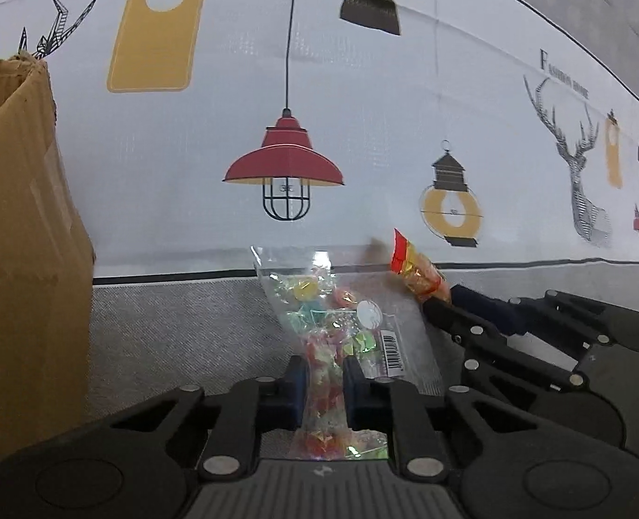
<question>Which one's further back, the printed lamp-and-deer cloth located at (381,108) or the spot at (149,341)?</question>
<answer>The printed lamp-and-deer cloth located at (381,108)</answer>
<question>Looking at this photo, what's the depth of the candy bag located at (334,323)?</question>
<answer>Around 183 mm</answer>
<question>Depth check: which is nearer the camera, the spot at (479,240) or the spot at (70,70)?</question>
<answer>The spot at (70,70)</answer>
